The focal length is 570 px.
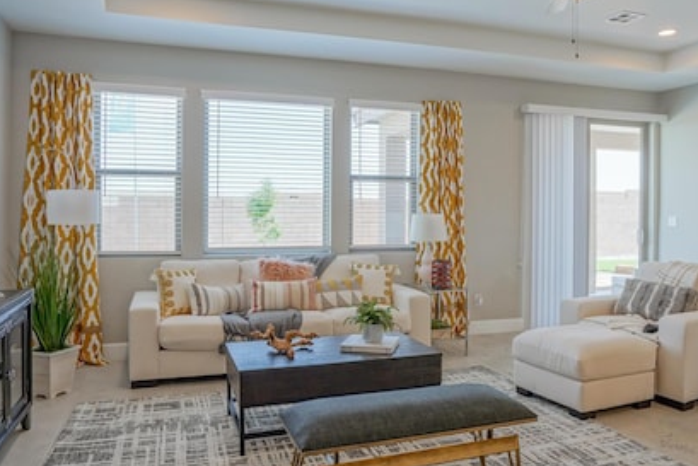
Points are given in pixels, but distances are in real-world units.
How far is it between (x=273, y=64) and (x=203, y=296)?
92.6 inches

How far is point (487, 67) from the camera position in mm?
5846

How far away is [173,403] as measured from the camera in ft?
13.0

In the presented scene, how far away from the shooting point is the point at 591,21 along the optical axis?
16.6ft

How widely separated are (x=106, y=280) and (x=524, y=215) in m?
4.34

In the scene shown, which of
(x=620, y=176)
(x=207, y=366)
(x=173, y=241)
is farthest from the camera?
(x=620, y=176)

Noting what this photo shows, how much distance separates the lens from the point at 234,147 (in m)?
5.50

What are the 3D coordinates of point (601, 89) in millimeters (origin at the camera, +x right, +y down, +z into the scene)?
(3049, -1730, 6718)

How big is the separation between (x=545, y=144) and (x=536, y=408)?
11.6 feet

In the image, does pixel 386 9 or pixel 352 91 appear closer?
pixel 386 9

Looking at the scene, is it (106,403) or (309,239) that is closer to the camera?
(106,403)

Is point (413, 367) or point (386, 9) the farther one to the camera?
point (386, 9)

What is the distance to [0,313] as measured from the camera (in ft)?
9.22

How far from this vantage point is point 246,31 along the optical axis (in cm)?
478

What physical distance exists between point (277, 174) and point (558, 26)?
301 centimetres

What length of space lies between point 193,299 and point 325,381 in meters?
1.79

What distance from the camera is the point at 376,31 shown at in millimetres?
4949

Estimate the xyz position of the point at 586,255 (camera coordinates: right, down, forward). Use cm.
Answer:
(279, 26, 660)

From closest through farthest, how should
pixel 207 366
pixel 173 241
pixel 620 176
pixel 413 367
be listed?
pixel 413 367
pixel 207 366
pixel 173 241
pixel 620 176

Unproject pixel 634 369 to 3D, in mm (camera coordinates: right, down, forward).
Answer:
(1877, 897, 3700)

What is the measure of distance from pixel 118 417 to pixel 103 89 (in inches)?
115

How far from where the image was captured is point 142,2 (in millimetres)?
4434

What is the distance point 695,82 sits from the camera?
6.38 metres
